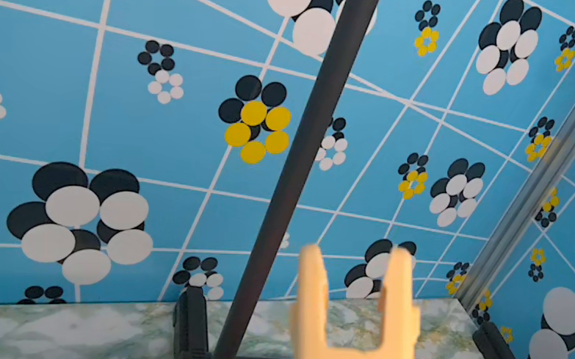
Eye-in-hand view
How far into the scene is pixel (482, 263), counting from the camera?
0.975 metres

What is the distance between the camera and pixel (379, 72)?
0.662 metres

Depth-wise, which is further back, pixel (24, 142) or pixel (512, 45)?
pixel (512, 45)

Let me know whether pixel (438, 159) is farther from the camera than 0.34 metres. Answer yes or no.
yes

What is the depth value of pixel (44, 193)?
0.603 metres

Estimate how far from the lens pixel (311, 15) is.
0.585 metres

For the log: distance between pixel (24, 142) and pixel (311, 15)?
0.342 metres

